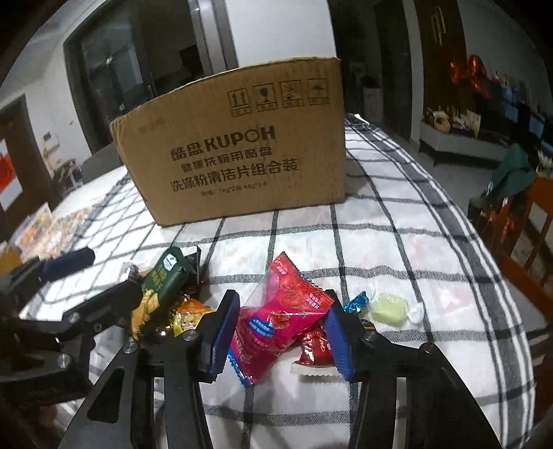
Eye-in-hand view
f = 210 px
Is the spot at pixel column 419, row 261 nearer the camera than the pink snack packet at column 277, row 311, or is it the reverse?
Answer:
The pink snack packet at column 277, row 311
depth of the cardboard box at column 242, row 152
Answer:
18.1 cm
Camera-to-spot at pixel column 241, row 378 range?
Answer:
10.7 cm
Compute the depth of the red sachet at column 316, row 349 in camera coordinates.
Answer:
10.6 cm
Where along the depth axis is the pale green wrapped sweet at column 389, row 309, counting from the camera?
Answer:
12.2 cm
From where this photo was taken, how far away is the counter at column 415, row 242?
Answer:
16.8 cm
the depth at the spot at pixel column 429, row 347?
Answer:
6.1 cm
please estimate depth for the spot at pixel column 194, row 308
Answer:
13.9 cm
